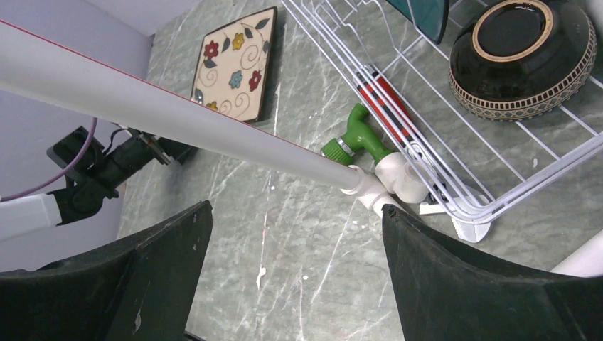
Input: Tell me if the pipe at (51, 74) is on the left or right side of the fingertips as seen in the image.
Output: left
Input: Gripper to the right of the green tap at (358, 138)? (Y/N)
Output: N
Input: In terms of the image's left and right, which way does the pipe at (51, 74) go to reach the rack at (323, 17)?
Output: right
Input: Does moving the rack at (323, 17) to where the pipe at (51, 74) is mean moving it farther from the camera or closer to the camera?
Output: closer
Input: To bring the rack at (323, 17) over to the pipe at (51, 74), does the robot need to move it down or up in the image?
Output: down
